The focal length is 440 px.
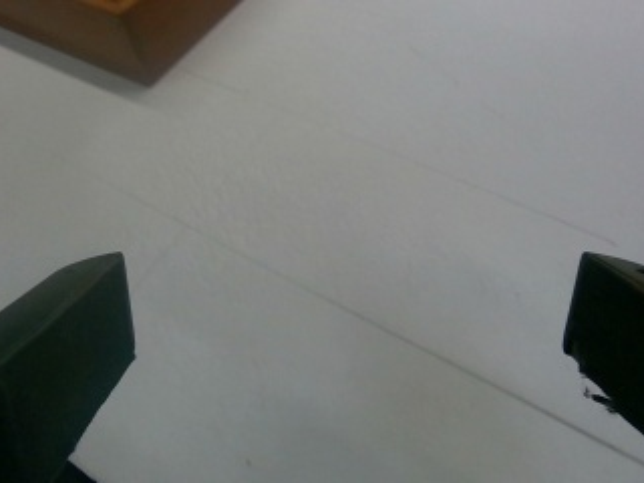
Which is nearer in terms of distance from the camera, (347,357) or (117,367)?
(117,367)

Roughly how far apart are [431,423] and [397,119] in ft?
0.542

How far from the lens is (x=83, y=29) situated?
251 mm

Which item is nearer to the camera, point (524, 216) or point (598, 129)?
point (524, 216)

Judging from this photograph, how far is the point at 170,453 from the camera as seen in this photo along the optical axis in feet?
0.557

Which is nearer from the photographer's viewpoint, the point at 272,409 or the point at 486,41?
the point at 272,409

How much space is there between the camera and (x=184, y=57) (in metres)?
0.283

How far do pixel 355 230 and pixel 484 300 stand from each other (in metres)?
0.068

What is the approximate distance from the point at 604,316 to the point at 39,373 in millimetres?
95

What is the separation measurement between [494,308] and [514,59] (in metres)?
0.176

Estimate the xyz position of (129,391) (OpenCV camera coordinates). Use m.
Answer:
(-0.081, 0.063, 0.181)

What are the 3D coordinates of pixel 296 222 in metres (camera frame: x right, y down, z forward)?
(-0.013, -0.010, 0.222)

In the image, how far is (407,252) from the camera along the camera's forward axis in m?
0.214

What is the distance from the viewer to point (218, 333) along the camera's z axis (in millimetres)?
193

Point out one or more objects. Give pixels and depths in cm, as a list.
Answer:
- box (107,31): 24.2 cm

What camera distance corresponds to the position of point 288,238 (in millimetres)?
217

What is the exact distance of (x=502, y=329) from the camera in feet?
0.641

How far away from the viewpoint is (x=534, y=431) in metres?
0.175
